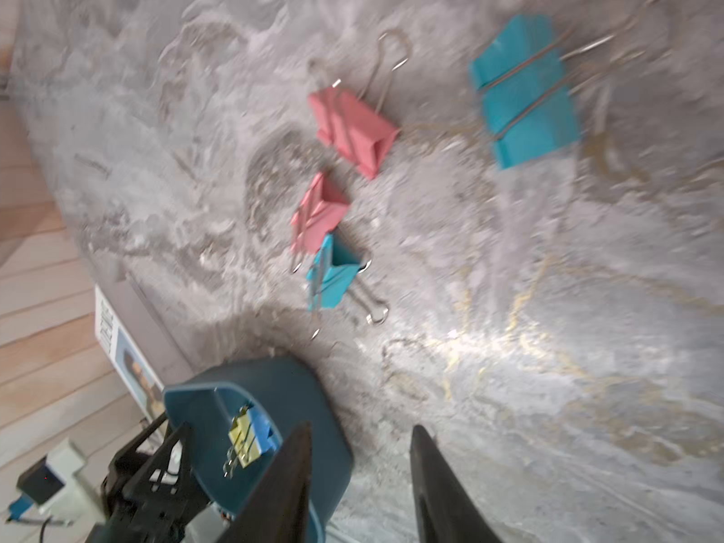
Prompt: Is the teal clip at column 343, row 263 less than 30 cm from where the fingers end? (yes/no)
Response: Yes

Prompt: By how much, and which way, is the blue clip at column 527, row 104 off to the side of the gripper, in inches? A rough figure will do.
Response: The left/right displacement of the blue clip at column 527, row 104 relative to the tool tip is 3 in right.

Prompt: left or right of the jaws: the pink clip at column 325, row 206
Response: Horizontally, the pink clip at column 325, row 206 is offset from the gripper to the left.

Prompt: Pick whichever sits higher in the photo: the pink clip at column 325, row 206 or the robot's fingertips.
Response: The pink clip at column 325, row 206 is higher in the photo.

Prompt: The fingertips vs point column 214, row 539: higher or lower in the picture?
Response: In the picture, the fingertips appear higher than point column 214, row 539.

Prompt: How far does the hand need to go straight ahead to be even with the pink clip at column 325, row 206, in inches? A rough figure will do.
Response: The axial distance from the jaws to the pink clip at column 325, row 206 is 5 in.

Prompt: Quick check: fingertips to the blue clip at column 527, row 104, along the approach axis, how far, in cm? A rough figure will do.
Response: Measured along the approach axis, the fingertips are short of the blue clip at column 527, row 104 by 9 cm.

